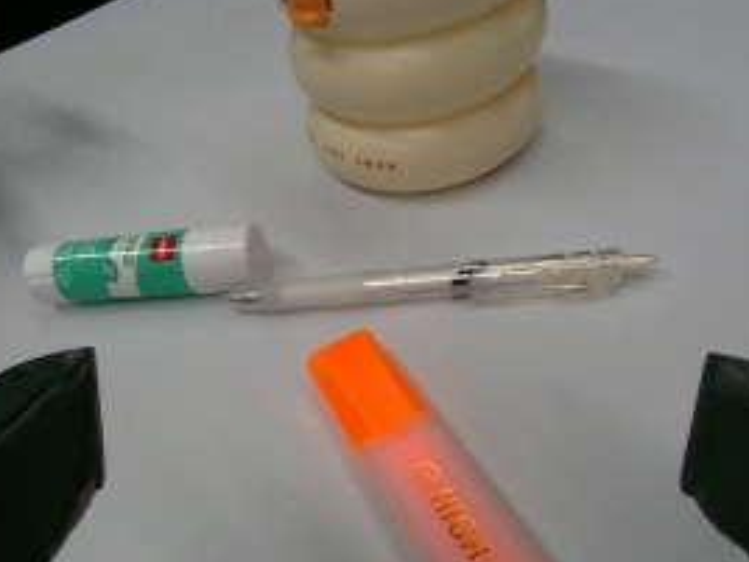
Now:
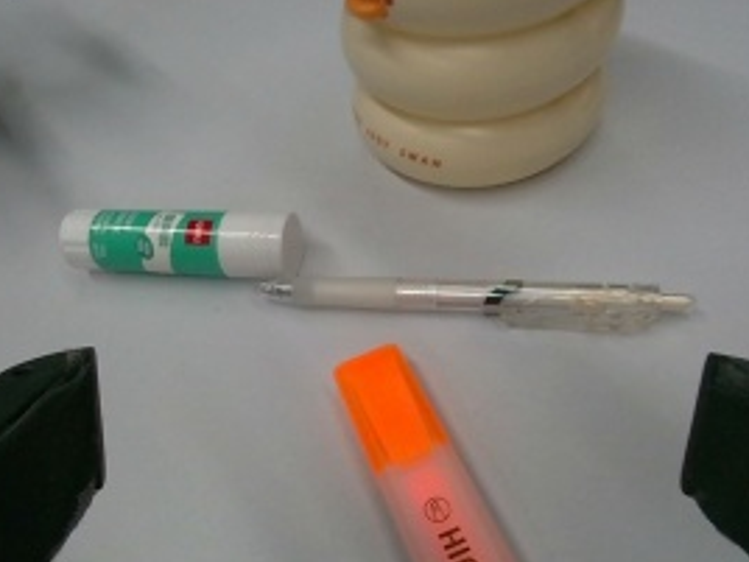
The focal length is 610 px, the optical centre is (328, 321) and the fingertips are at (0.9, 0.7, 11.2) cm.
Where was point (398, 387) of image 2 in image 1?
[373, 365]
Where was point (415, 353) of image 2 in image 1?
[388, 340]
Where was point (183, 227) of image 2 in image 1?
[146, 248]
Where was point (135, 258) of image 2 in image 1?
[100, 283]
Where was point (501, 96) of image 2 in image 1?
[445, 92]
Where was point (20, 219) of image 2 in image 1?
out of view
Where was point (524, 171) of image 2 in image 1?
[476, 170]
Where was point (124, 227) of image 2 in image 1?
[88, 255]
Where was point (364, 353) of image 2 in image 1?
[336, 340]
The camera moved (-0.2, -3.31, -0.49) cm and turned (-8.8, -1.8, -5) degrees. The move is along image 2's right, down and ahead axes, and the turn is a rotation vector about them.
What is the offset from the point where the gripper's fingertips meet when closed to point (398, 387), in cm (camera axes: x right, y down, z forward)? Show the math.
Match in image 1: (373, 365)
Lens distortion: small
With the camera's turn undone = (373, 365) rotated by (8.8, 1.8, 5) degrees = (392, 276)
Shift in y = 276 - 387 = -111 px
Pixels from centre = 276 - 321 = -45 px
Depth = (focal length * move down - pixels from centre * move ahead) / shift = (610 * (-3.31) - (-45) * (-0.49)) / (-111) = (-2019.1 - 22.05) / (-111) = -2041.15 / (-111) = 18.4 cm
Right of the camera = (x - centre x) * depth / focal length = (398 - 328) * 18.4 / 610 = 2.1 cm
Down from the camera = (y - centre y) * depth / focal length = (387 - 321) * 18.4 / 610 = 2.0 cm
From the fingertips = (right, down, depth) - fingertips = (2.1, 2.0, 18.4) - (0.9, 0.7, 11.2) = (1.2, 1.3, 7.2) cm
Between the fingers? no
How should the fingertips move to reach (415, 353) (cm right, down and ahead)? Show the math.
Match in image 1: (388, 340)
Lens distortion: small
With the camera's turn undone = (388, 340) rotated by (8.8, 1.8, 5) degrees = (410, 252)
Shift in y = 252 - 353 = -101 px
Pixels from centre = 252 - 321 = -69 px
Depth = (focal length * move down - pixels from centre * move ahead) / shift = (610 * (-3.31) - (-69) * (-0.49)) / (-101) = (-2019.1 - 33.81) / (-101) = -2052.91 / (-101) = 20.3 cm
Right of the camera = (x - centre x) * depth / focal length = (415 - 328) * 20.3 / 610 = 2.9 cm
Down from the camera = (y - centre y) * depth / focal length = (353 - 321) * 20.3 / 610 = 1.1 cm
From the fingertips = (right, down, depth) - fingertips = (2.9, 1.1, 20.3) - (0.9, 0.7, 11.2) = (2.0, 0.4, 9.1) cm
Between the fingers? no
